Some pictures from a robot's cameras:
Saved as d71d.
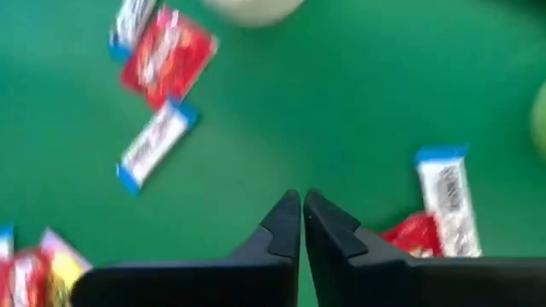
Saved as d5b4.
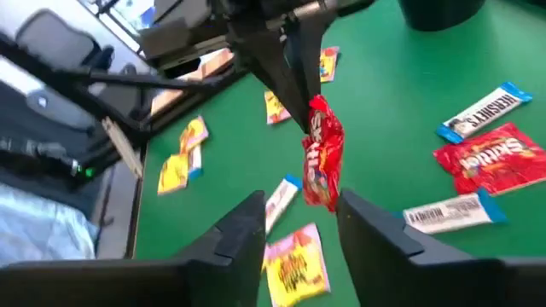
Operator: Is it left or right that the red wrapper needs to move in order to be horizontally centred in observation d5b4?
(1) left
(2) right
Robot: (1) left
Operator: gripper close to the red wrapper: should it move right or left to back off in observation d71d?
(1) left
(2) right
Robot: (2) right
